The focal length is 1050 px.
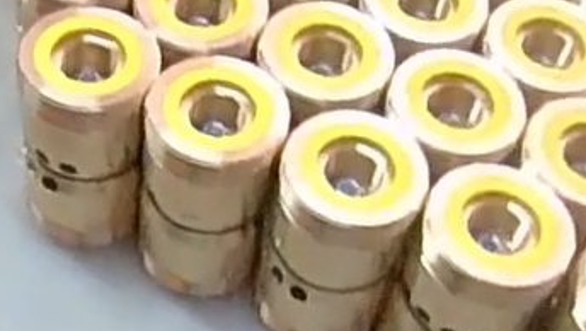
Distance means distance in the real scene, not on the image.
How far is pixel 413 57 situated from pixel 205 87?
0.215 feet

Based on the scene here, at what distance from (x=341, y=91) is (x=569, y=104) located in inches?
2.74

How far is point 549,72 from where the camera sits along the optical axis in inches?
13.00

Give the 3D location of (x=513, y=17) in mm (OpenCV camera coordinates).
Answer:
(71, -47, 344)

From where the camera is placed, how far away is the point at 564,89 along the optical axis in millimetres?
326

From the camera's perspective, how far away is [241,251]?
0.328 meters

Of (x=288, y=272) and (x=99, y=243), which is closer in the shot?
(x=288, y=272)

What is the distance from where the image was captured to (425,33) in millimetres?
331

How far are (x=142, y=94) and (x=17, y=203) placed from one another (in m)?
0.079

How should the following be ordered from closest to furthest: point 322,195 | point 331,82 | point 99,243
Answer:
point 322,195 < point 331,82 < point 99,243

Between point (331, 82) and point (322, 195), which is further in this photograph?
point (331, 82)

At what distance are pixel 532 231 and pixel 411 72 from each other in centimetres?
6.2

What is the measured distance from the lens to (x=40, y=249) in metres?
0.345

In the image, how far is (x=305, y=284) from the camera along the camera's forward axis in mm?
309

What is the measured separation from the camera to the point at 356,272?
11.84 inches

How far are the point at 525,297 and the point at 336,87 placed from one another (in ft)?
0.270

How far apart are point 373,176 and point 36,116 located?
0.322ft

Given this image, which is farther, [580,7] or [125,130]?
[580,7]

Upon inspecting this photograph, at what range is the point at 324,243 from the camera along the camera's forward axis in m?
0.293

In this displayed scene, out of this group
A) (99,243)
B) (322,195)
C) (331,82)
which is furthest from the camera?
(99,243)

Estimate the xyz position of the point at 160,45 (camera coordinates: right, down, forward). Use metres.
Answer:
(-0.040, -0.036, 0.314)

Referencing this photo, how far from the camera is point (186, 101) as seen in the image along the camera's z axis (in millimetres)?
302

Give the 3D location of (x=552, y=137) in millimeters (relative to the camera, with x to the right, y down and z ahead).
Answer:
(76, -8, 312)
